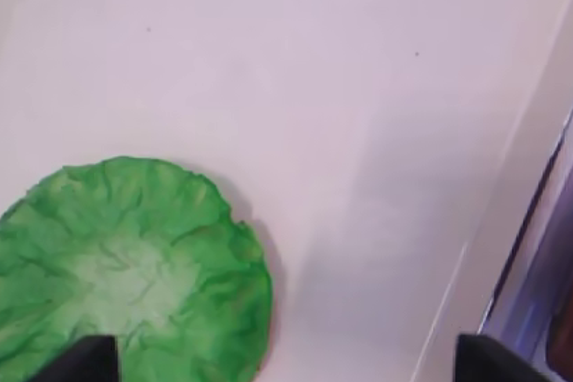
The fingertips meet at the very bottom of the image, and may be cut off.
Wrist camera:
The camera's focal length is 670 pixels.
How far in the gripper's pointing direction does the tray at pixel 313,82 lie beyond the fingertips?
approx. 18.3 cm
In the wrist view, how should the gripper be shifted to sit in line with the tray at pixel 313,82?
right 1.2 cm / up 2.5 cm
